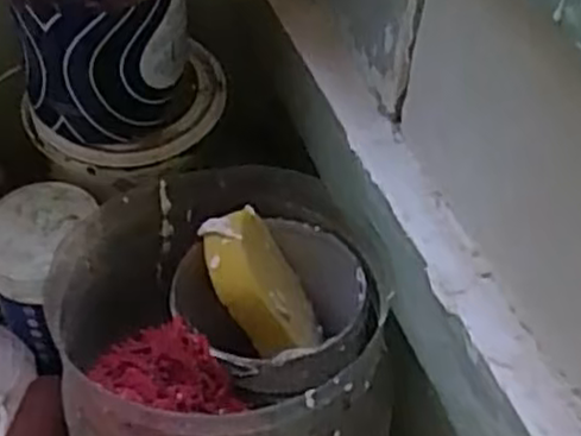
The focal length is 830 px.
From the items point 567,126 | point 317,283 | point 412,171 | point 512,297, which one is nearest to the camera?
point 567,126

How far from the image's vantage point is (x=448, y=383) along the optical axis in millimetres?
547

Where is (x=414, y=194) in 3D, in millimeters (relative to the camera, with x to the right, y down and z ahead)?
(82, -17, 579)

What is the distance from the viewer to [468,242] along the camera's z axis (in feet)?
1.761

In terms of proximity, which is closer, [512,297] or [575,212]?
[575,212]

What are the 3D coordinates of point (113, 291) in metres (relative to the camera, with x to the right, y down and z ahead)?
(-0.139, 0.058, 0.649)

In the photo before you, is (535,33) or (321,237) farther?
(321,237)

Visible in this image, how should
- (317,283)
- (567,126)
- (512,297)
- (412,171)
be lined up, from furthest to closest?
(317,283), (412,171), (512,297), (567,126)

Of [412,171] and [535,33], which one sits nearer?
[535,33]

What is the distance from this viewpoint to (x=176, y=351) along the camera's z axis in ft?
1.914

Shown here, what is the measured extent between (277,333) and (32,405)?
208mm

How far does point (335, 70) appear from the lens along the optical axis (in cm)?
67.6

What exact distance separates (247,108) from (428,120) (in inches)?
7.89

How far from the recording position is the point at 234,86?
75.6 cm

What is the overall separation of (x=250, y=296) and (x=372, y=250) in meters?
0.093

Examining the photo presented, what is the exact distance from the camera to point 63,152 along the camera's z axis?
2.265ft

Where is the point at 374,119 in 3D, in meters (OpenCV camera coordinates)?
(0.061, -0.073, 0.623)

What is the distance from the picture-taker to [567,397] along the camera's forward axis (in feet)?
1.537

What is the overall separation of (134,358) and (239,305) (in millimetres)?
85

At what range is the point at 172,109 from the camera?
2.278 feet

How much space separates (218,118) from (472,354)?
12.43 inches

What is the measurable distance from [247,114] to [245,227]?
15.7 centimetres

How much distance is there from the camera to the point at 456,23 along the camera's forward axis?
52.9 centimetres
